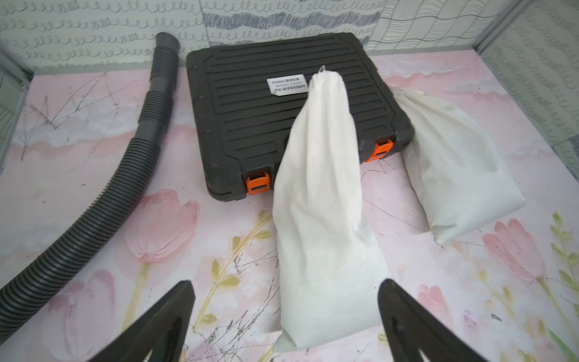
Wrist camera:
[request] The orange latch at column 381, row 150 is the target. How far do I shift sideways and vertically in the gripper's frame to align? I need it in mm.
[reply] right by 168 millimeters, down by 35 millimeters
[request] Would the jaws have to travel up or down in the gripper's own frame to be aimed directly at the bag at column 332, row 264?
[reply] down
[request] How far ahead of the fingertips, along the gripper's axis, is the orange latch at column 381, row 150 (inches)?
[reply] 10.9 inches
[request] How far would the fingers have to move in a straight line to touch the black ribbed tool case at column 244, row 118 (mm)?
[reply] 277 millimeters
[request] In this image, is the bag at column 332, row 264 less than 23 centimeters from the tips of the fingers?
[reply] yes
